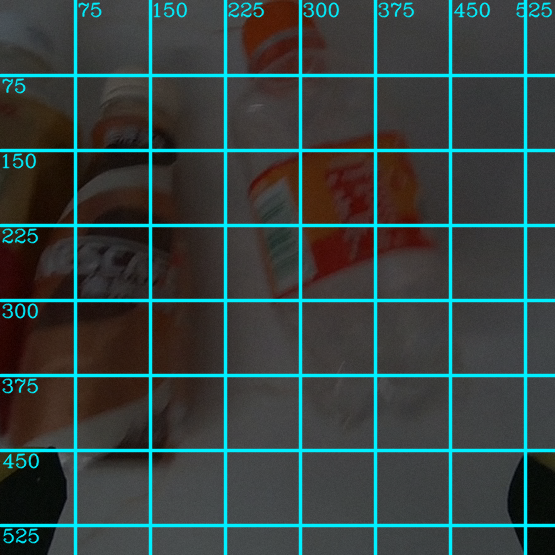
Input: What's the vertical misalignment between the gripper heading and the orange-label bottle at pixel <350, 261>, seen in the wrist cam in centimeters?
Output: 1.8 centimeters up
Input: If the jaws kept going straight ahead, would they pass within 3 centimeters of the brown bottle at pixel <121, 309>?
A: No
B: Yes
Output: A: No
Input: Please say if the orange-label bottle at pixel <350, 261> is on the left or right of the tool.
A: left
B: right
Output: B: right
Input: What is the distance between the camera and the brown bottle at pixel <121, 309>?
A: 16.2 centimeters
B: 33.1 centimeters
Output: A: 16.2 centimeters
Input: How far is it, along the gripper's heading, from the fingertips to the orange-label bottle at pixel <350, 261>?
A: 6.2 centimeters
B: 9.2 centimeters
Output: A: 6.2 centimeters
